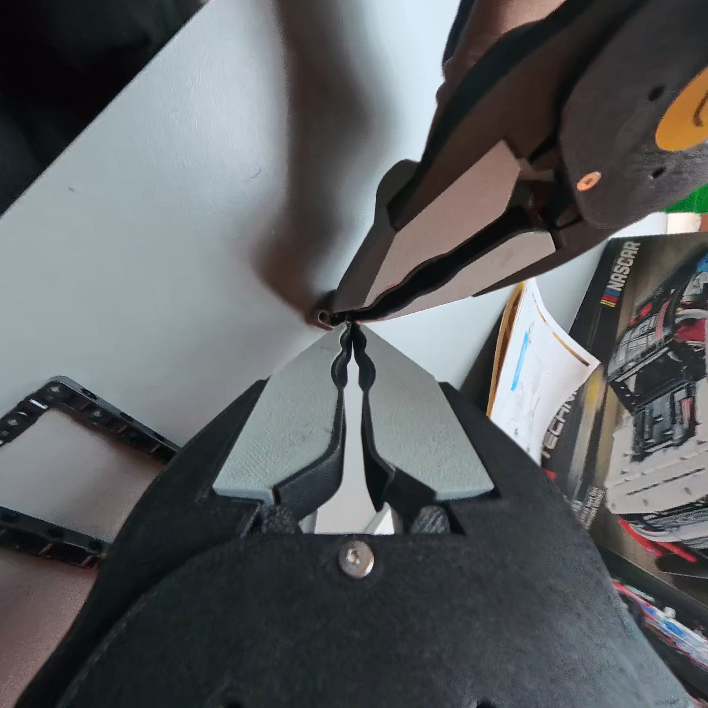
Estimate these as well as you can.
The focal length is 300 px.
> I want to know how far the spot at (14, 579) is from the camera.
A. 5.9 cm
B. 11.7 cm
B
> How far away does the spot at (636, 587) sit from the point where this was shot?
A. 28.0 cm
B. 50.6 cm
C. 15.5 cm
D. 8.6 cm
A
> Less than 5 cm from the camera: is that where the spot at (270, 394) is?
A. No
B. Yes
A
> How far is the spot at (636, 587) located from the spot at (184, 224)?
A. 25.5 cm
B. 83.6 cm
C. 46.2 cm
C
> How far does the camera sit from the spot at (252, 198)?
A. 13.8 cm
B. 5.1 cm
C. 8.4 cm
A
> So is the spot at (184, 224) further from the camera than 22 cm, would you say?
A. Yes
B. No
B
